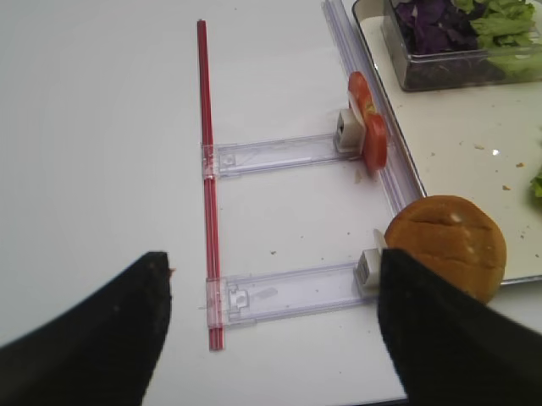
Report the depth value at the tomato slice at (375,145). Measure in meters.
around 0.348 meters
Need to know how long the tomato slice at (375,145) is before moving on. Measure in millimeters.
around 50 millimeters
